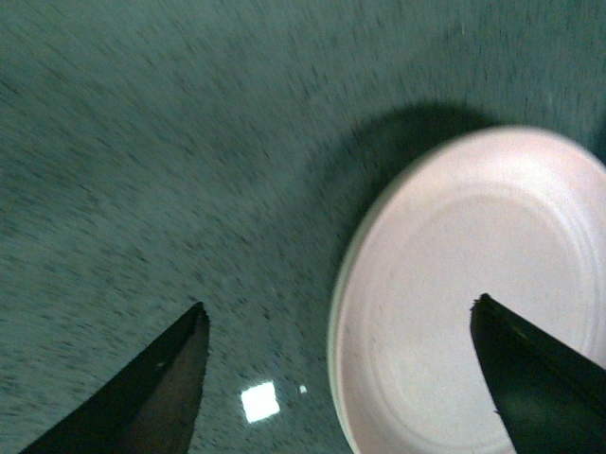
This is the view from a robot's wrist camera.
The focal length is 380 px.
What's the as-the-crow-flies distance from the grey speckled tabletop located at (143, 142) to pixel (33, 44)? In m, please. Somewhere around 0.065 metres.
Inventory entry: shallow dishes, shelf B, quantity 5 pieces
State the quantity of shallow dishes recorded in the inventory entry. The recorded quantity is 5 pieces.
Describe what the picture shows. A gripper's two dark fingers are above a dark speckled surface with a pale, round dish-like object and a small white square on it.
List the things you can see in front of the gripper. A pale round dish-like object, a small white square, a dark speckled surface
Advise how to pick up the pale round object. Grip it gently by its rim
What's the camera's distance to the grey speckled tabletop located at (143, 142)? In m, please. About 0.189 metres from the camera.
